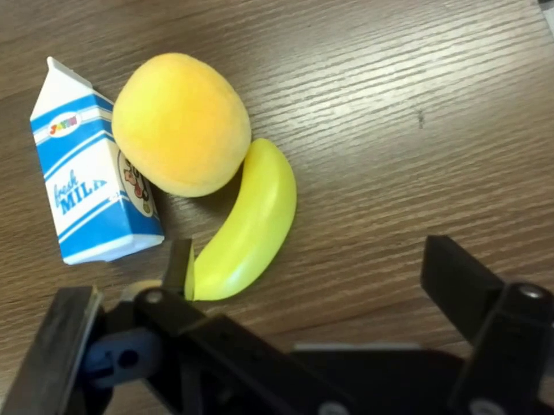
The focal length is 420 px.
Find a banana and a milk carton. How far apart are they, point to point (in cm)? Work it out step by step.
Banana: at (260, 222), depth ≈ 20.6 cm
Milk carton: at (92, 181), depth ≈ 20.3 cm
Difference across the image ≈ 8.3 cm
Depth difference = 20.6 − 20.3 = 0.3 cm
Total distance = √(difference across the image² + depth difference²) = √(8.3² + 0.3²) = 8.3 cm
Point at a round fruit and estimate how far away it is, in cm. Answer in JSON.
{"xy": [182, 124], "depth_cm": 18.0}
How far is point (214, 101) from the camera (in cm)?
18.3
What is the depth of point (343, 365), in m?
0.091
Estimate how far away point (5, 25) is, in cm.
27.7
